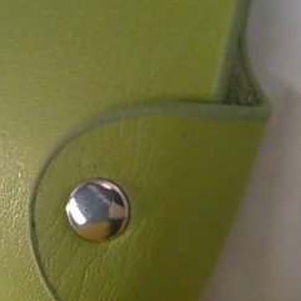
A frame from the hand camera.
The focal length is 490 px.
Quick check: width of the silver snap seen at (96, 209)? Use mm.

That'd be about 10 millimeters.

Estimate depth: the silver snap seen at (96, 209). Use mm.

It's about 76 millimeters away.

